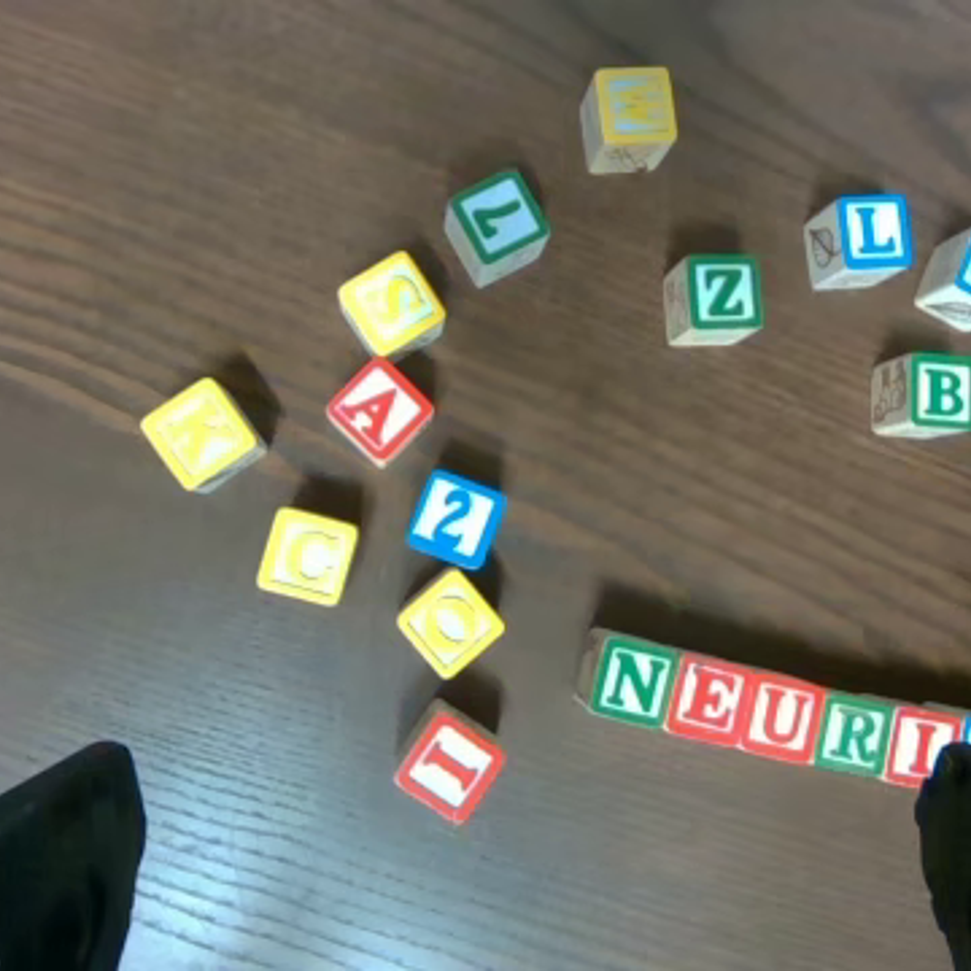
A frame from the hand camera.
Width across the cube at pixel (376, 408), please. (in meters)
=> 0.031 m
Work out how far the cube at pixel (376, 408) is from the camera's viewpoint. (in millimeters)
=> 320 mm.
